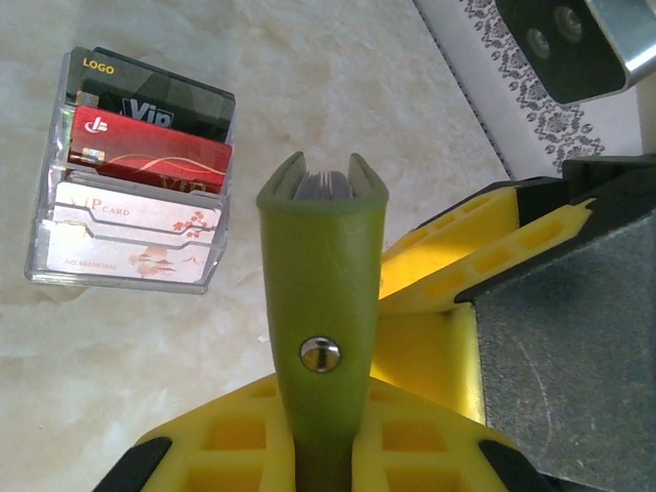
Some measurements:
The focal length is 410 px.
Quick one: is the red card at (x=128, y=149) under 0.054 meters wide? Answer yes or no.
Yes
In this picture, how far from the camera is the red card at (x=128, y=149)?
About 0.232 meters from the camera.
